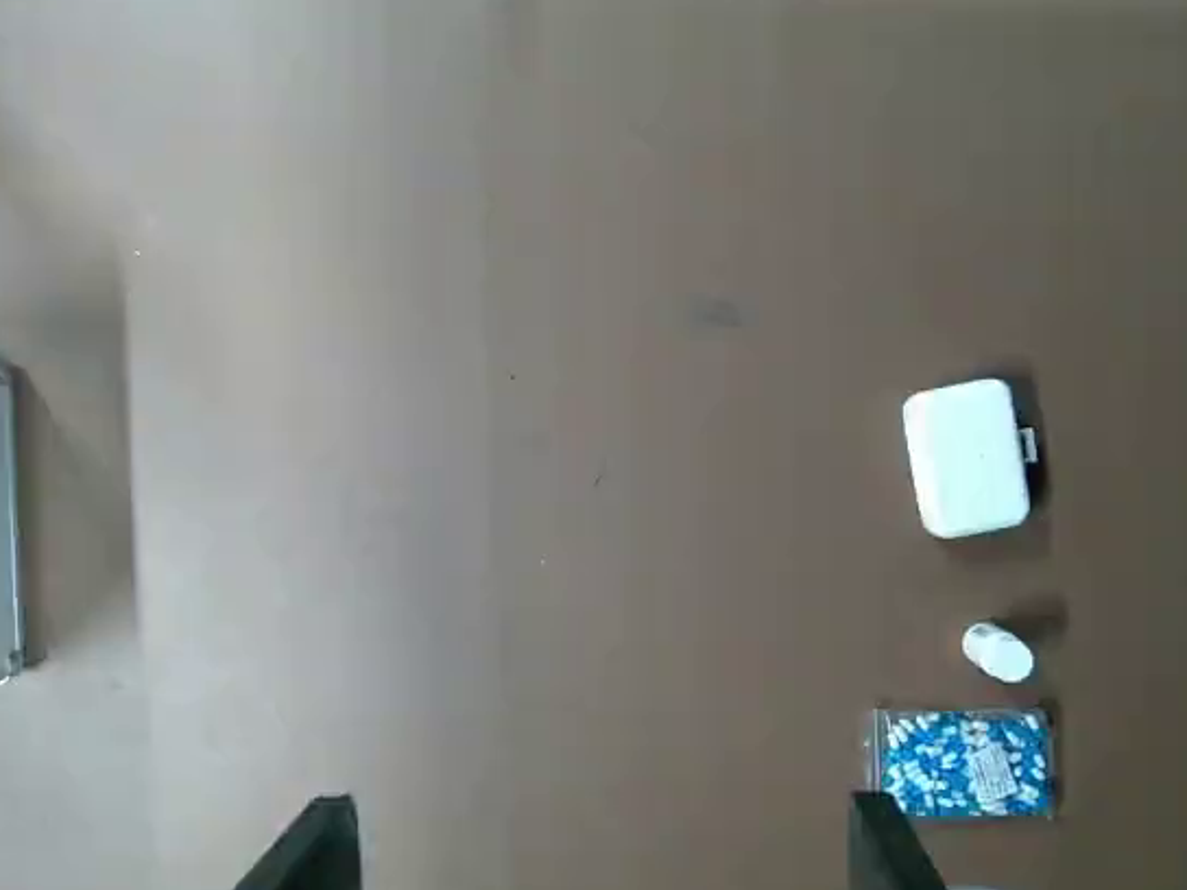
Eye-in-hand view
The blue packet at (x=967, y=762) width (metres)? 0.081 m.
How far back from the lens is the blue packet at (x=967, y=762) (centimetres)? 64.4 cm.
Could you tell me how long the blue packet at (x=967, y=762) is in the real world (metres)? 0.139 m.
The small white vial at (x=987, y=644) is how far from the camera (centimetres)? 61.5 cm.
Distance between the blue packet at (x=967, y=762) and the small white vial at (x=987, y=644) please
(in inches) 3.9 in.
